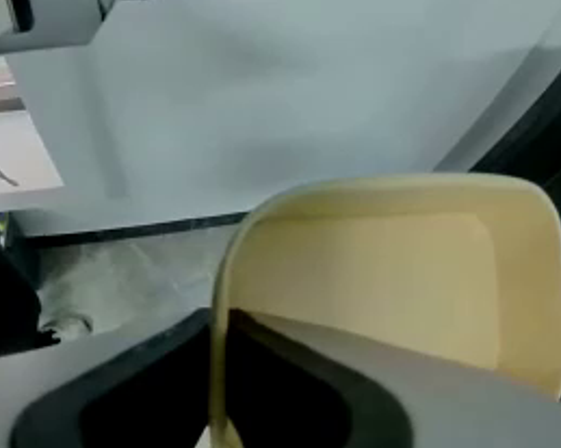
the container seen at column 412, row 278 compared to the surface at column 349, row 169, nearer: container seen at column 412, row 278
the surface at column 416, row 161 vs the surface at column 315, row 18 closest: surface at column 315, row 18
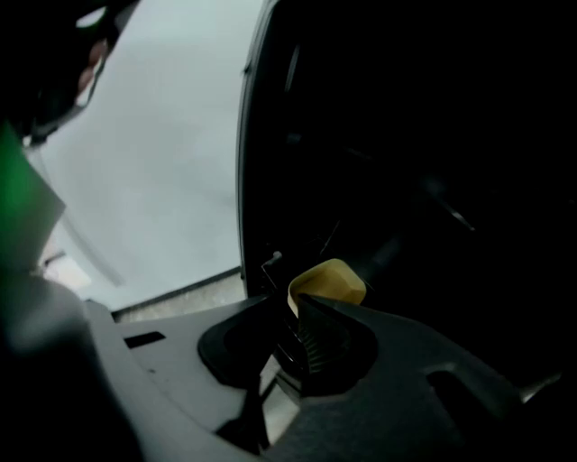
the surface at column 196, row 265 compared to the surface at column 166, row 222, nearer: surface at column 166, row 222
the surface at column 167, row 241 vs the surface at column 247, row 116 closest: surface at column 247, row 116
